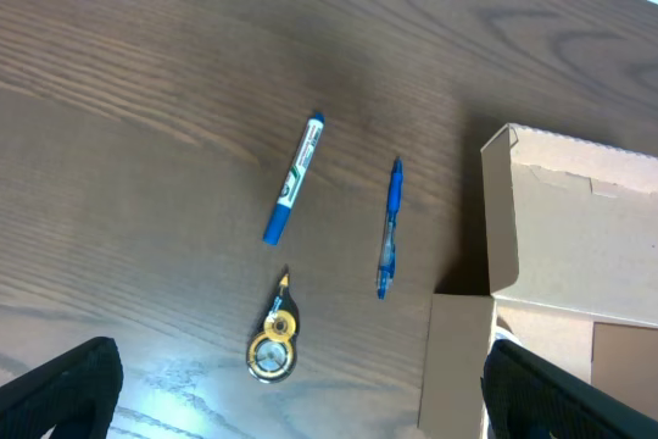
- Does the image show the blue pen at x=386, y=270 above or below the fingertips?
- above
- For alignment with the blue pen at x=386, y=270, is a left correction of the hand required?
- nope
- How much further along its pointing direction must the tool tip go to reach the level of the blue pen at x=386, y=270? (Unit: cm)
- ~26.2 centimeters
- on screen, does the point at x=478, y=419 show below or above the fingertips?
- below
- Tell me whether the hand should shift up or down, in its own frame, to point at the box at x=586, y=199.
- down
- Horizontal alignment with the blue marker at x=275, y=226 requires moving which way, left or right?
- left
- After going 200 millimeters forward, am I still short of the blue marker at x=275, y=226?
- yep
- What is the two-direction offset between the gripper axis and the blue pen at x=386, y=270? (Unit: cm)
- right by 8.7 centimeters, then down by 14.7 centimeters
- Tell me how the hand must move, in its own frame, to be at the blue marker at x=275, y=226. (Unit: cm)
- left by 2.2 centimeters, then down by 10.0 centimeters, then forward by 26.7 centimeters
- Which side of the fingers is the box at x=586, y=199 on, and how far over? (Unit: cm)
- right by 25.0 centimeters
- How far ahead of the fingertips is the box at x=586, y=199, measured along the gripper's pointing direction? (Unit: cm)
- ~24.4 centimeters
